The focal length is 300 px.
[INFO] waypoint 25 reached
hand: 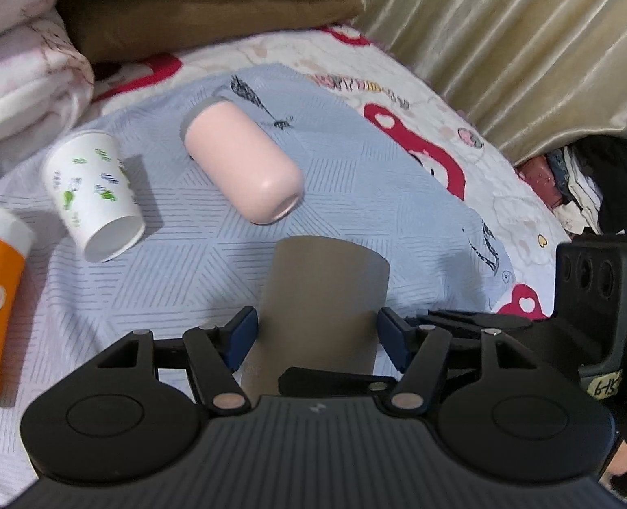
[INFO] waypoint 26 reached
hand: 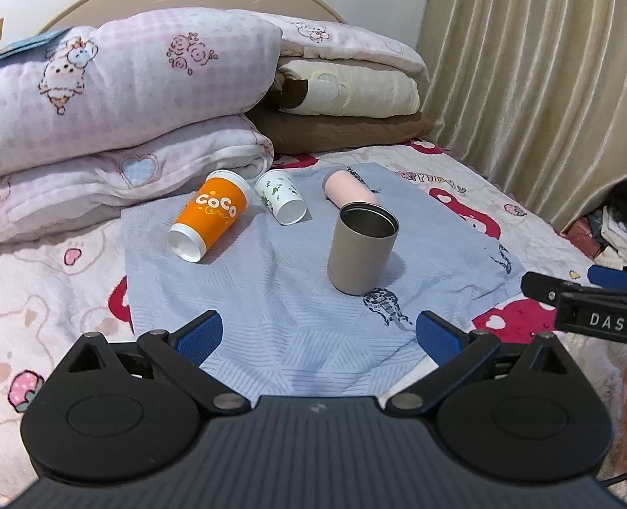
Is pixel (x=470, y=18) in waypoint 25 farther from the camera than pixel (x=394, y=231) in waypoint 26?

Yes.

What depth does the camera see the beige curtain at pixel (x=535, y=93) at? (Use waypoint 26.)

30.5 in.

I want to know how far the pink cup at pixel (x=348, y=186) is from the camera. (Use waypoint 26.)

20.4 in.

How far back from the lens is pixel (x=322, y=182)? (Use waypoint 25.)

11.9 in.

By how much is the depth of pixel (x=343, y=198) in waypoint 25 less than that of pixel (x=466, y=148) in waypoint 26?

35.5 in.

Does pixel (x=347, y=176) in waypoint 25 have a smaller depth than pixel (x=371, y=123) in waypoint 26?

Yes.

